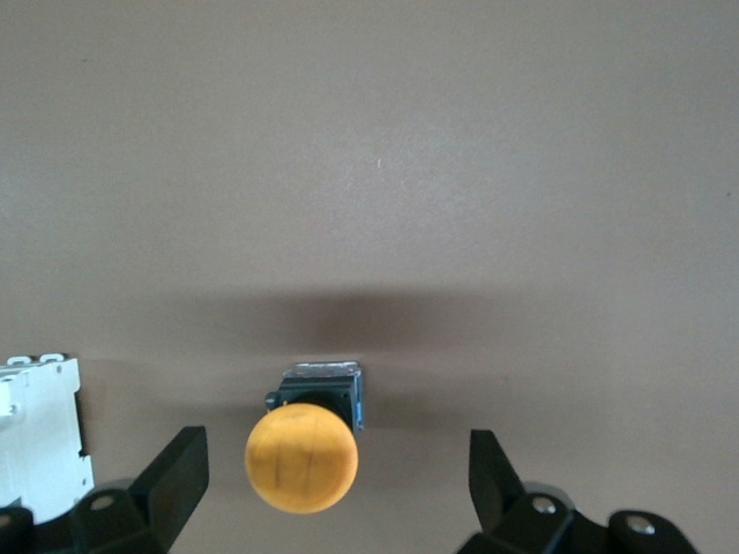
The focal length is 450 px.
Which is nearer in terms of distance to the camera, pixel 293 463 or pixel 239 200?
pixel 293 463

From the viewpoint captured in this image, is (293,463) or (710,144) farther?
(710,144)

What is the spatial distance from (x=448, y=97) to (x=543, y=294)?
107 mm

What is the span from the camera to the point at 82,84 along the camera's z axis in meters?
0.219

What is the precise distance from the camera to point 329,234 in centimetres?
22.2

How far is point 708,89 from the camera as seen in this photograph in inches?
8.37

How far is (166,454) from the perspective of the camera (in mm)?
126

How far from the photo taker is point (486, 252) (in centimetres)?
22.1

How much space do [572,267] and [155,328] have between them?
0.212 meters

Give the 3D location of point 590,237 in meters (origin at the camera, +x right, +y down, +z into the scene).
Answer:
(0.107, -0.021, 0.219)

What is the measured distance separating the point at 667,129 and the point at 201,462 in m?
0.248

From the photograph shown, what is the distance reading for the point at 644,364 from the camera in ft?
0.732

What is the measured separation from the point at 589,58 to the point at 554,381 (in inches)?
6.25

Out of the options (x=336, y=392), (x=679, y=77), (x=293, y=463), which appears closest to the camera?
(x=293, y=463)

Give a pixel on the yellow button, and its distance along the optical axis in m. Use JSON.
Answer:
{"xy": [301, 459], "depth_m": 0.150}

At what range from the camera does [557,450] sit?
22.7 centimetres

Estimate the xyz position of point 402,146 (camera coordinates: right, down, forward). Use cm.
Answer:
(1.5, -6.5, 21.7)

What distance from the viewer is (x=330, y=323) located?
225 mm
